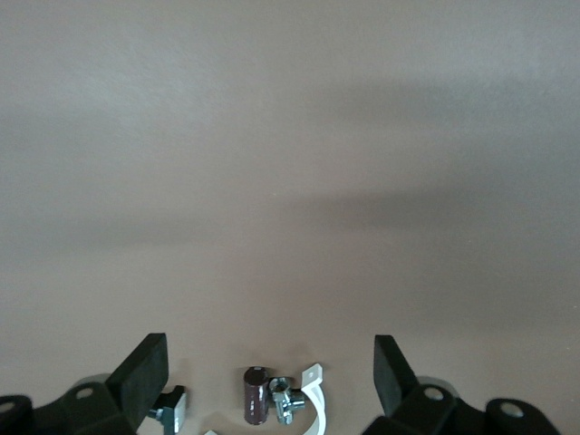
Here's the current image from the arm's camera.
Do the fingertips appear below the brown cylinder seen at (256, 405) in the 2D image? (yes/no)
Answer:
No
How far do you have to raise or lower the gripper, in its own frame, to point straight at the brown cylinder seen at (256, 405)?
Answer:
0.17 metres down
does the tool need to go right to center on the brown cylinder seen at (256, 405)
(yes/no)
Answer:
No
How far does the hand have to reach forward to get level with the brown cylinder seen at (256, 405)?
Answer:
0.22 metres
